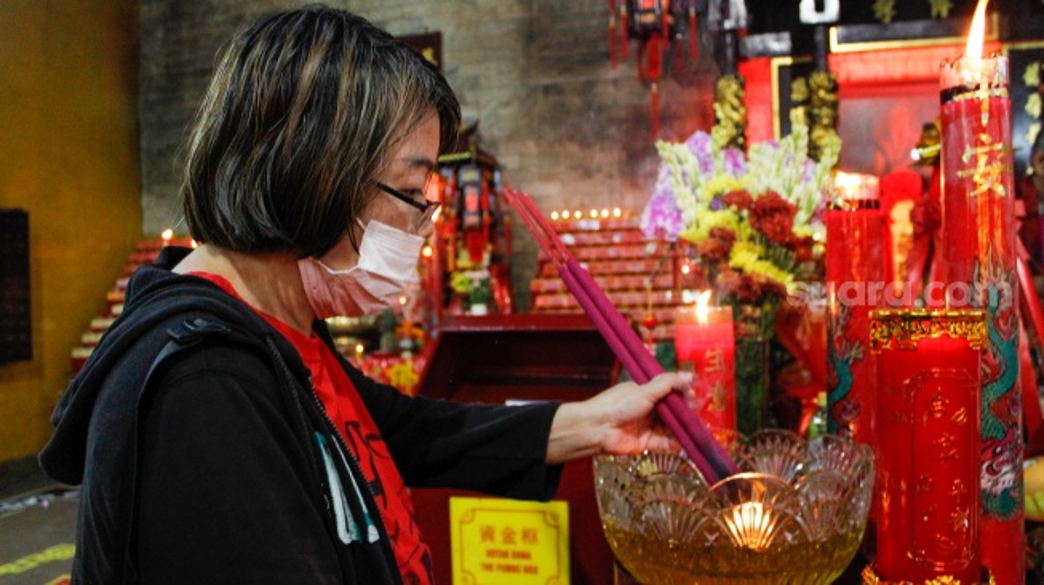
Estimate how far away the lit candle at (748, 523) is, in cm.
70.4
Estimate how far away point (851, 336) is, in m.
1.039
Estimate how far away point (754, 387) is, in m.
1.328
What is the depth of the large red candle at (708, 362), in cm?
116.7
